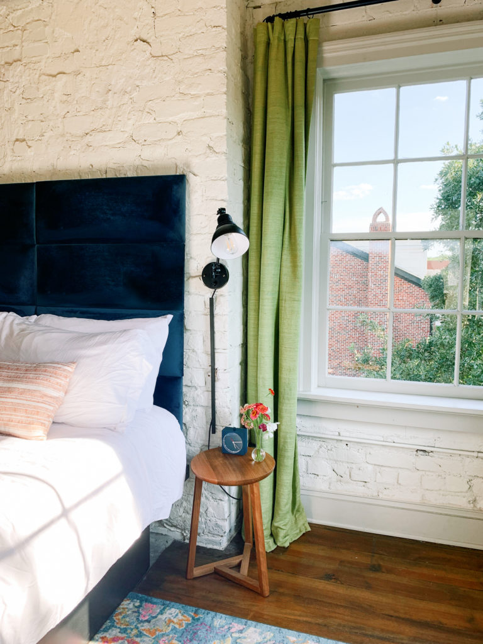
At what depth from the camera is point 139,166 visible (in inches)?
92.4

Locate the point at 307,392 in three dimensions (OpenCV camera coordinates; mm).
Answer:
(363, 387, 2539)

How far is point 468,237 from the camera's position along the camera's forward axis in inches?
93.4

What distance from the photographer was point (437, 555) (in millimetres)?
2275

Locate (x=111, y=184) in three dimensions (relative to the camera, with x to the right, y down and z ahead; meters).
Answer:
(-0.65, -0.69, 2.30)

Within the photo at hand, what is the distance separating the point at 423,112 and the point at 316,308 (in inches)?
46.0

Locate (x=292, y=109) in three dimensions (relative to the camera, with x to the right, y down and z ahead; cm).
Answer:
(25, -105, 228)

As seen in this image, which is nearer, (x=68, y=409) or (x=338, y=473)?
(x=68, y=409)

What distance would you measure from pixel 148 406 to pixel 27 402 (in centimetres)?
57

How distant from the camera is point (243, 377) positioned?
250 centimetres

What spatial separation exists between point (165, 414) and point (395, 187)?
1.69m

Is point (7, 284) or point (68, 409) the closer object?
point (68, 409)

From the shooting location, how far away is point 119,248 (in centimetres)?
231

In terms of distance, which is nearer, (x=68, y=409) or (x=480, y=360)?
(x=68, y=409)

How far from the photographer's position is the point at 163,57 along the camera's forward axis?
2.24 m

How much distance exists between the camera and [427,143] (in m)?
2.43

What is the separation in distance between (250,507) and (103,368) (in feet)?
3.15

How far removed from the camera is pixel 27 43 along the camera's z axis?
246 centimetres

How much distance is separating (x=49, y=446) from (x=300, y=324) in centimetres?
134

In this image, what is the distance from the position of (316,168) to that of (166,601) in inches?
86.0

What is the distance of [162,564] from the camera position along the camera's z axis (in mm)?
2184
